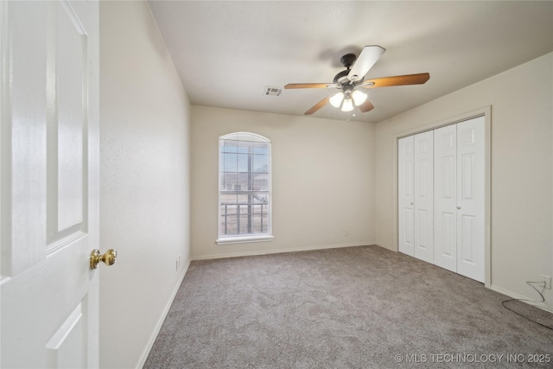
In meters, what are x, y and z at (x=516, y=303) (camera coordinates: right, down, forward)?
(2.52, 1.25, 2.20)

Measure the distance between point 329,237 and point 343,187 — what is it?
1015mm

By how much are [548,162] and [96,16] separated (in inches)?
144

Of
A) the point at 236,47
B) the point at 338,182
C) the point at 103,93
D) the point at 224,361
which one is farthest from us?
the point at 338,182

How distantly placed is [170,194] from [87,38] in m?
1.68

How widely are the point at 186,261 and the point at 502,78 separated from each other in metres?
4.62

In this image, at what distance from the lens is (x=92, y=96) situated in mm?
689

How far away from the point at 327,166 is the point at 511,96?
248 cm

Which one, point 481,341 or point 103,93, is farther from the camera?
point 481,341

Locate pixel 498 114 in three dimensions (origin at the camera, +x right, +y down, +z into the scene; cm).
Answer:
(263, -83, 249)

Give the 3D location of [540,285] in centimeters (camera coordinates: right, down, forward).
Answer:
(269, 103, 213)

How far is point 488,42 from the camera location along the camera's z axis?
75.9 inches

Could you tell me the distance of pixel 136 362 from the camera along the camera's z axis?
1.35 metres

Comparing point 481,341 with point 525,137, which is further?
point 525,137

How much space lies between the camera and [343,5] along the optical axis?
1539 mm

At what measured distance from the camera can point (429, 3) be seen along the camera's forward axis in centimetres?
152

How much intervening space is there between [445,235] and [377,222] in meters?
1.30

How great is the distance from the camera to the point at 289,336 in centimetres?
172

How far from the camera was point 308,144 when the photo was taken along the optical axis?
4.00 m

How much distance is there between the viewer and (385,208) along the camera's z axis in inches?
163

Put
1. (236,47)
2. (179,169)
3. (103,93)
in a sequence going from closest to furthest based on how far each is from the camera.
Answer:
1. (103,93)
2. (236,47)
3. (179,169)

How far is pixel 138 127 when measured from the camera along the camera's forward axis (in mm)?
1382

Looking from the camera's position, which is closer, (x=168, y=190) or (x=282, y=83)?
(x=168, y=190)
